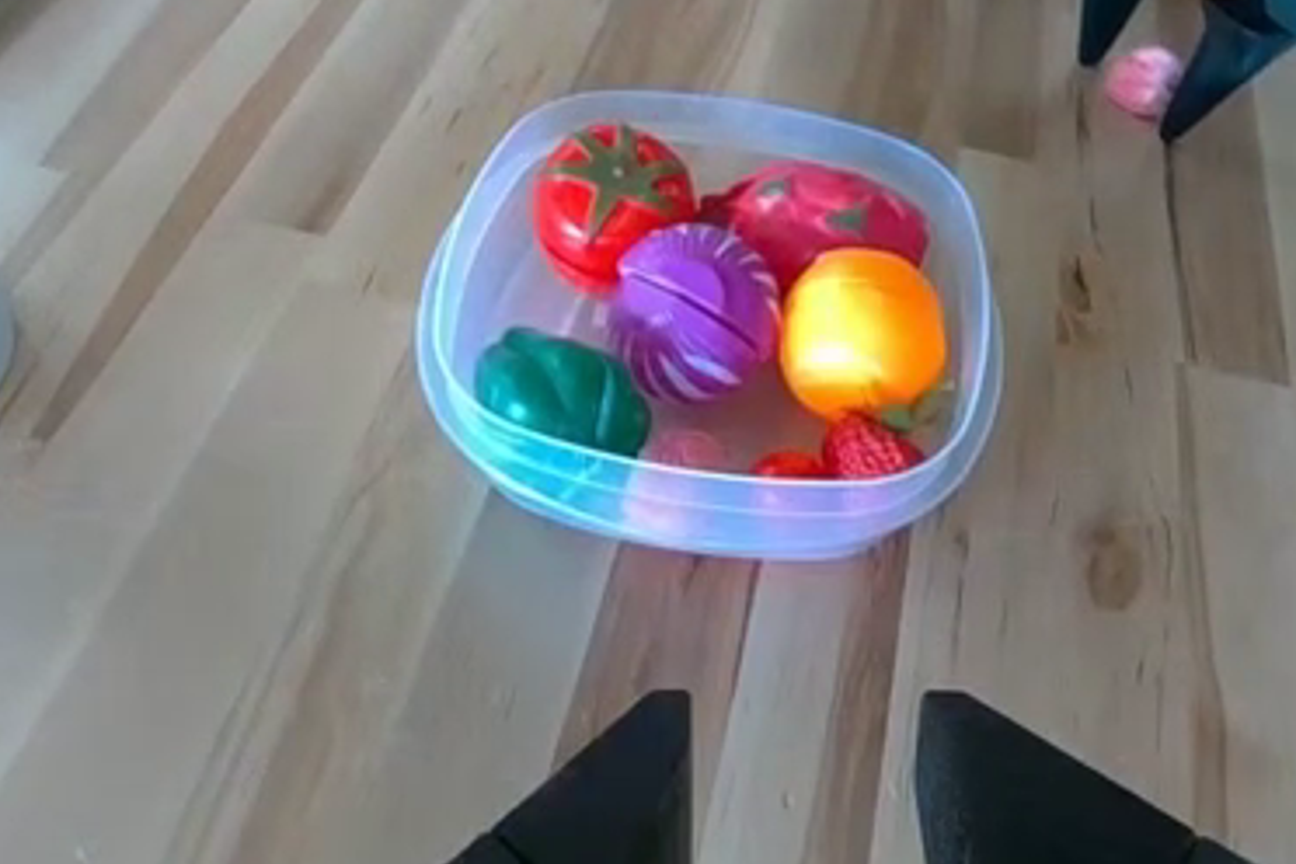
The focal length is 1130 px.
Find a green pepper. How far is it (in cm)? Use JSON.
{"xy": [555, 384], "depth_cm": 31.6}
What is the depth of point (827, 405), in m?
0.337
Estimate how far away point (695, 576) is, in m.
0.331
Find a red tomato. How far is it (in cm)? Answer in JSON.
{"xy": [618, 179], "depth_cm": 35.3}
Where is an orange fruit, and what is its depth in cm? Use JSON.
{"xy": [865, 329], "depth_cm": 32.6}
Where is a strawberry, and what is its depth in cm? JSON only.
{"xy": [865, 451], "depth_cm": 32.4}
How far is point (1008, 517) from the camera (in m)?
0.354
